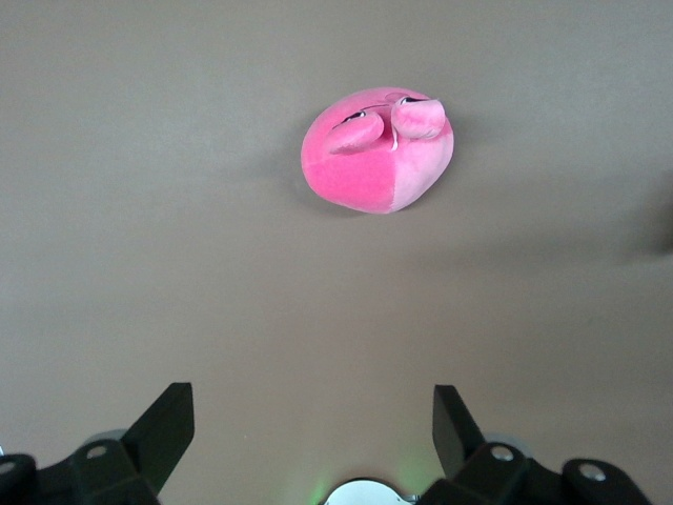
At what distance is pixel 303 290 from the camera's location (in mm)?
616

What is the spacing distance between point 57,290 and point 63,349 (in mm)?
103

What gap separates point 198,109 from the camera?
1.781 feet

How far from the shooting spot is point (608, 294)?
0.591 m

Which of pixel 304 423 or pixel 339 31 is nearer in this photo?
pixel 339 31

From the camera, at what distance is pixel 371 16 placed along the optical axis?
501 millimetres

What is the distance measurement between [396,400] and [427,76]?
48.0 cm

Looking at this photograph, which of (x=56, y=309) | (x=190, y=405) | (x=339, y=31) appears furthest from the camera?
(x=56, y=309)

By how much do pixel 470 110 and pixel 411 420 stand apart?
476mm

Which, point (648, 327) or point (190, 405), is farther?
point (648, 327)

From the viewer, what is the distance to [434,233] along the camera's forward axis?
58.0 centimetres

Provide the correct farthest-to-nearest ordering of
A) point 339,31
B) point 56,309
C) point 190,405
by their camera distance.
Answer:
1. point 56,309
2. point 339,31
3. point 190,405

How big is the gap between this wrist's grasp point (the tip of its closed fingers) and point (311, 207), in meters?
0.434

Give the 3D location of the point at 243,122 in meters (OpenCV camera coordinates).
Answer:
(-0.129, -0.180, 0.543)

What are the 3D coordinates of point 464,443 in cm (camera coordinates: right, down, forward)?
(3.5, 5.2, 11.4)

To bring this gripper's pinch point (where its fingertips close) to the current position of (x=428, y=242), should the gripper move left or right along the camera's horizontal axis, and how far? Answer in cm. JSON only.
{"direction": "right", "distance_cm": 13.7}

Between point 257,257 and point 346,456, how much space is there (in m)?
0.371

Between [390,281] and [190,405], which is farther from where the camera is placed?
[390,281]

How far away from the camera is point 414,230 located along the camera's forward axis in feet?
1.904

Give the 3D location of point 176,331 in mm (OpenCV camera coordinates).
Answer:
(-260, 119, 645)

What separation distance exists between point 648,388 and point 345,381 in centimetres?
46.6

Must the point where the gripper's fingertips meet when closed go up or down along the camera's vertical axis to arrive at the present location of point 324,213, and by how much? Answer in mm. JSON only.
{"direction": "up", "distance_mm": 125}

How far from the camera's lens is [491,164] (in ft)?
1.794

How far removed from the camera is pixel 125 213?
59.3 cm

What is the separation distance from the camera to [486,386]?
636mm

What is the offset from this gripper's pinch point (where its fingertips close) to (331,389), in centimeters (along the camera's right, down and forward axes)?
(-0.3, 15.2, 49.4)

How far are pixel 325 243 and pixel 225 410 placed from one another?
0.337 metres
